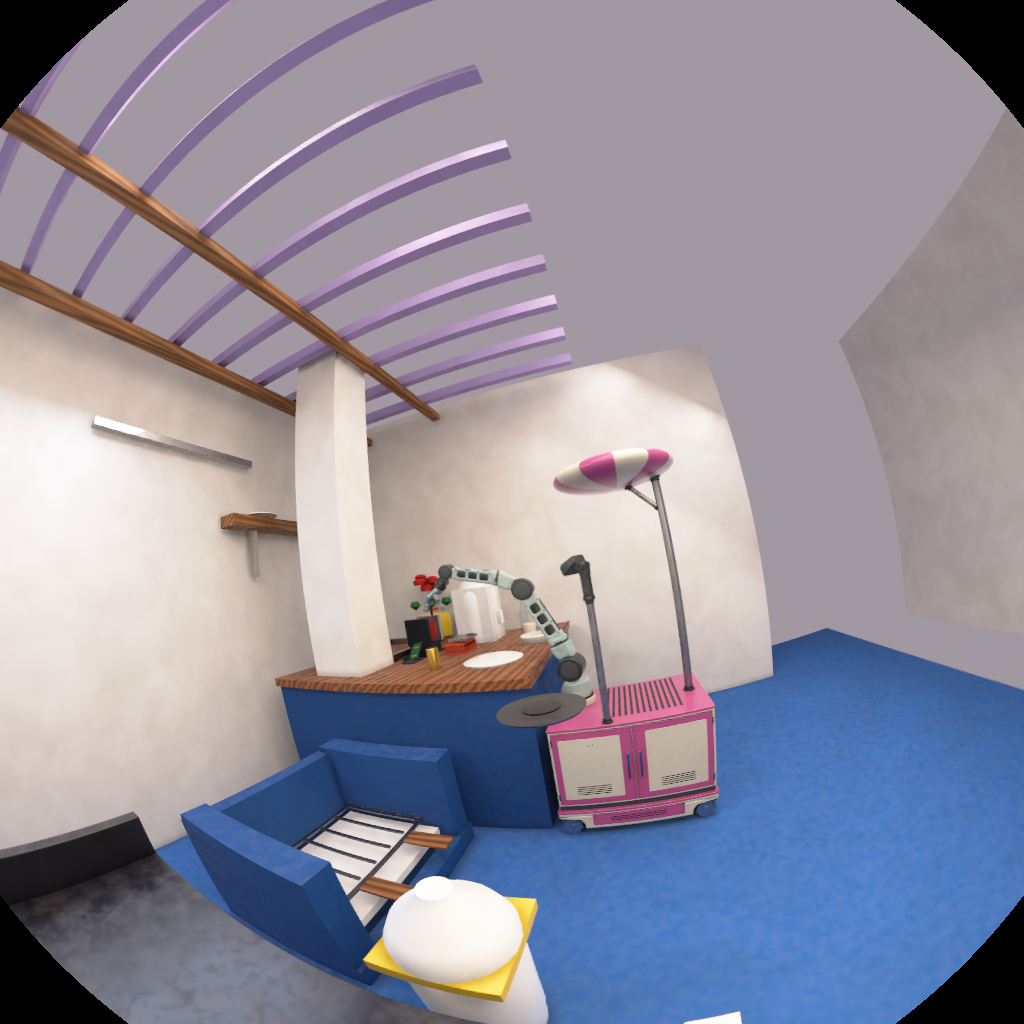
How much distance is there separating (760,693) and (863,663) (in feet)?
3.182

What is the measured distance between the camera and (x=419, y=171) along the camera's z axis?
1.154m

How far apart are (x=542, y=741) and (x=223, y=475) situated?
8.630 ft

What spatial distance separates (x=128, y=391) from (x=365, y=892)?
2.846 m

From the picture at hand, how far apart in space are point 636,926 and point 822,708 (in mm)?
1938

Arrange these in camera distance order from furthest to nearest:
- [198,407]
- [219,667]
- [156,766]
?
[198,407], [219,667], [156,766]

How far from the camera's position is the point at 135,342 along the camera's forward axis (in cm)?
130.2

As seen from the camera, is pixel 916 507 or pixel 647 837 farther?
pixel 916 507

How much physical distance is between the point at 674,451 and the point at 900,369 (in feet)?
8.248

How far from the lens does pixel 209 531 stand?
200.0 centimetres

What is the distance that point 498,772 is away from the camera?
5.135 feet

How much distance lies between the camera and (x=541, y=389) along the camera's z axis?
3403mm

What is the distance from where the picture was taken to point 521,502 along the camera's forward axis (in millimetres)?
3329

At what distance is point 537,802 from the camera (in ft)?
4.913

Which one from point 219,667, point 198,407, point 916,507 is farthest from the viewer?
point 916,507

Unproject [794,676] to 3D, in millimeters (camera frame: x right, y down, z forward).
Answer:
(2348, 1367, 2398)

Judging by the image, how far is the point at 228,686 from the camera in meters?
1.839

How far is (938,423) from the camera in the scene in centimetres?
172.9

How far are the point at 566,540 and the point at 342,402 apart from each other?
2.044 metres

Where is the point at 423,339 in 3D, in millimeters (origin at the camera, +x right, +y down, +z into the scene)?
(-610, -1189, 2429)

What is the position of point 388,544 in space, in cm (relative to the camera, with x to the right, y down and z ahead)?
(-120.4, 31.7, 362.0)

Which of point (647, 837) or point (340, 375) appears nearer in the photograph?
point (647, 837)
